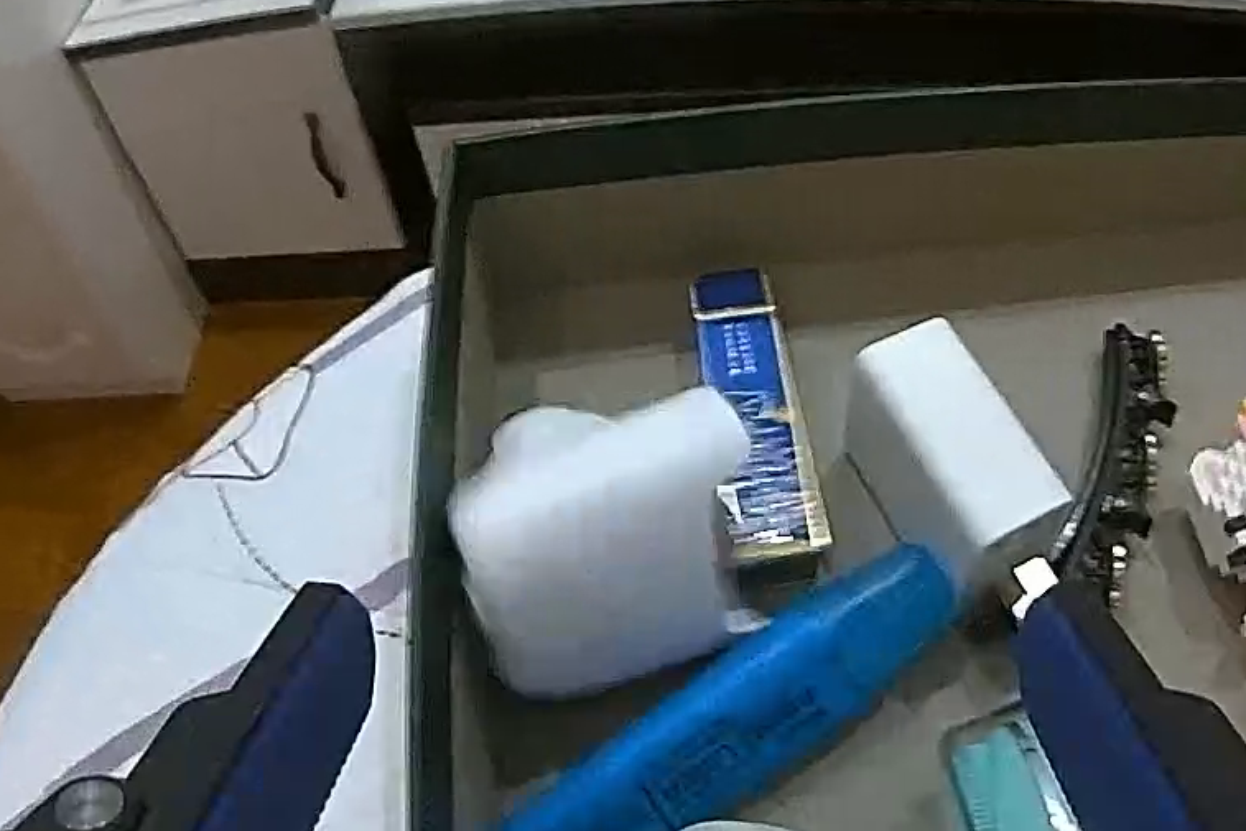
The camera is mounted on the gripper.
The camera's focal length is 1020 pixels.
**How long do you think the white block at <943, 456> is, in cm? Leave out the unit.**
5.1

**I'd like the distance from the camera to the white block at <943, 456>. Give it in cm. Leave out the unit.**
18.7

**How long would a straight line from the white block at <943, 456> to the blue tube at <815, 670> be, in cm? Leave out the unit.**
4.7

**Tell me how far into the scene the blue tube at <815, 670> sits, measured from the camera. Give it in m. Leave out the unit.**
0.182

